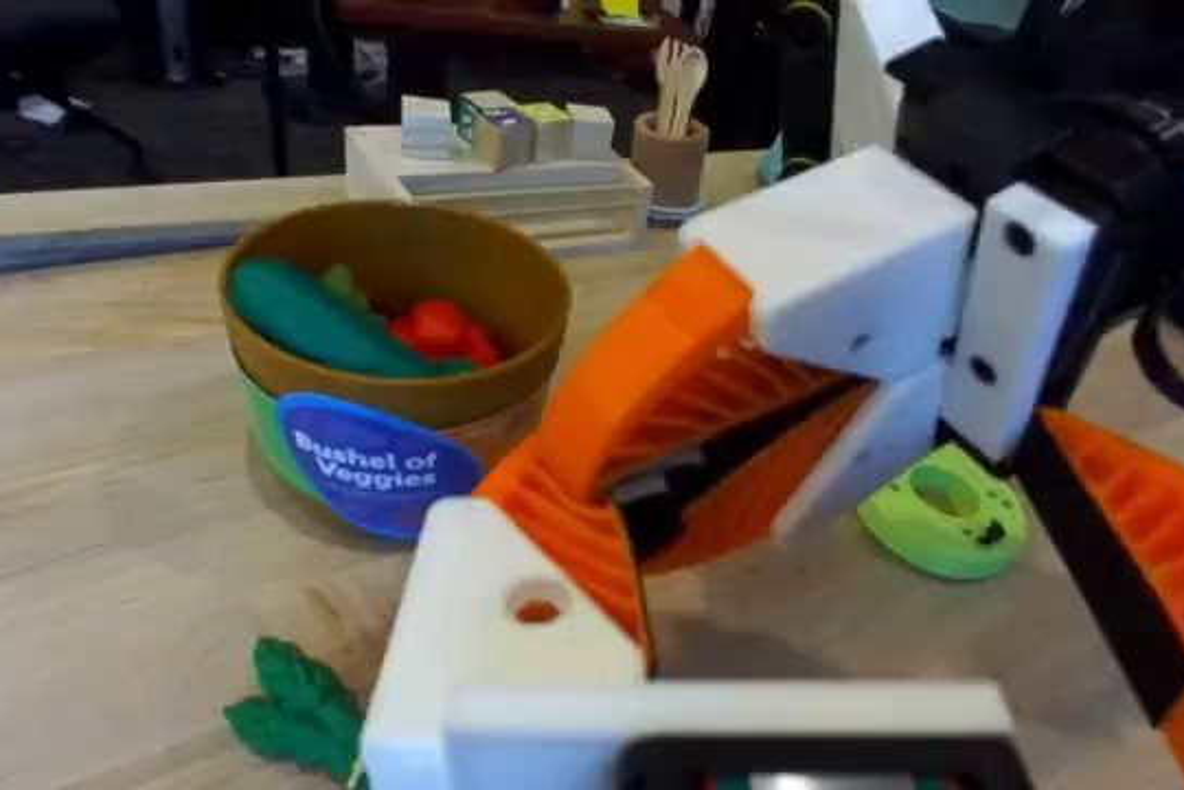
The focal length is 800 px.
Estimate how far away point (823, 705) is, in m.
0.12
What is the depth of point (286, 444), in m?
0.30
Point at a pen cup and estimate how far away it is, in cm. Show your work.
Position in the image: (669, 156)
Endpoints: (632, 157), (702, 165)
Size in pixels = sqrt((702 - 632)^2 + (165 - 157)^2) = 70 px
Real size ≈ 5.5 cm
Distance from the camera = focal length * real size / size in pixels = 800 * 5.5 / 70 = 62.9 cm
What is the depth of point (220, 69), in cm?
279.6
